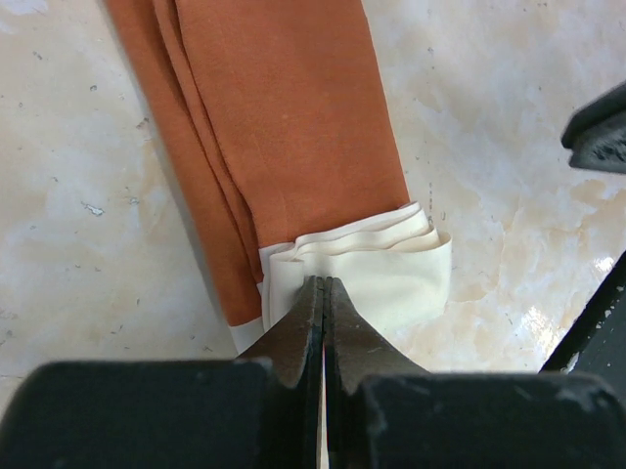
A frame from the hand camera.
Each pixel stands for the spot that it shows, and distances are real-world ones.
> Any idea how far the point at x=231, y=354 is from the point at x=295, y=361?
approximately 8 cm
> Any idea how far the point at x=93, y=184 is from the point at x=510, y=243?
approximately 18 cm
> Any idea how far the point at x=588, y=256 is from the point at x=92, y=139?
approximately 24 cm
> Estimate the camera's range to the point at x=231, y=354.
approximately 15 cm
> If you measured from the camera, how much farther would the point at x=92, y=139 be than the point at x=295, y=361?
approximately 6 cm
